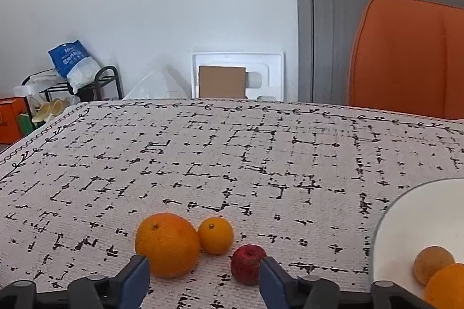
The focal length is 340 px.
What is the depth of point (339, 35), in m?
1.37
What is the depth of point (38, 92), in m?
1.87
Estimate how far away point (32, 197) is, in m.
0.30
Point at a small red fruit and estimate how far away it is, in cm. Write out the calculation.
Position in the image: (248, 264)
Edge pixels: (239, 284), (252, 244)
Apparent span = √((252 - 239)² + (284 - 244)²) = 42 px
Actual span ≈ 2.5 cm
Depth = focal length · actual span / apparent span = 340 · 2.5 / 42 = 20.2 cm
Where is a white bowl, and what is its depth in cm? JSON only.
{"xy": [420, 209], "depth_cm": 19.1}
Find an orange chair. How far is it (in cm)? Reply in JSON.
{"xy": [443, 64], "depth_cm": 54.9}
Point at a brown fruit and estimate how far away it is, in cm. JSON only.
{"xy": [434, 264], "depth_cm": 15.6}
